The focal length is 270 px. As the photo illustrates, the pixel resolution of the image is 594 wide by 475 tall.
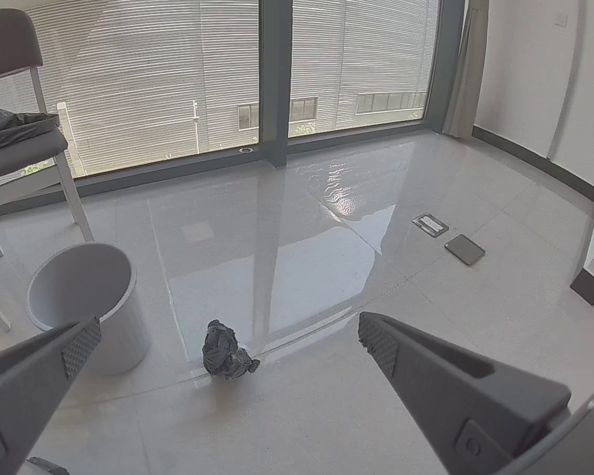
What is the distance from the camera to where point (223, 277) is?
30.83 inches

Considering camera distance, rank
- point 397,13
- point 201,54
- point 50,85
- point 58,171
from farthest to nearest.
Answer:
point 397,13, point 201,54, point 50,85, point 58,171

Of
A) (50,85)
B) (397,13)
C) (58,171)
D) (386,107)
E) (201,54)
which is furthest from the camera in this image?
(386,107)

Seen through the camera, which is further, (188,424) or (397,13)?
(397,13)

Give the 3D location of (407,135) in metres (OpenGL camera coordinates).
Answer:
(0.820, 0.692, -1.875)

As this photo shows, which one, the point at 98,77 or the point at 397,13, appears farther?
the point at 397,13

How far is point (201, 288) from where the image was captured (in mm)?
743

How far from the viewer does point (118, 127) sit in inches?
36.42

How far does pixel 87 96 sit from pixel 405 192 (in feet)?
4.79

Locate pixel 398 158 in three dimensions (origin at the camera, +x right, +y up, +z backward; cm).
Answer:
(60.5, 43.5, -154.7)

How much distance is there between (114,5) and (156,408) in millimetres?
1301

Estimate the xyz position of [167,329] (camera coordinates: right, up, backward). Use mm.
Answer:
(-311, -244, -629)

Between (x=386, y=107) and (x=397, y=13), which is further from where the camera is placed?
(x=386, y=107)

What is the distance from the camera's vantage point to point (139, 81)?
0.86 metres

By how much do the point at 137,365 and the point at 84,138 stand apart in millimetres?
950

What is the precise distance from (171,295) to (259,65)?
1.07m

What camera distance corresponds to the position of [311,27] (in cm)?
112.8

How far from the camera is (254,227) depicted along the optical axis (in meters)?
0.97

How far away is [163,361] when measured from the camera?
22.41 inches

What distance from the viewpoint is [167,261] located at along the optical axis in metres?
0.79

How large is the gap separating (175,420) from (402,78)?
84.34 inches

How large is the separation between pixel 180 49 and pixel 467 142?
6.799ft

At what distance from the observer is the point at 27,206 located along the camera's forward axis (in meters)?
0.80
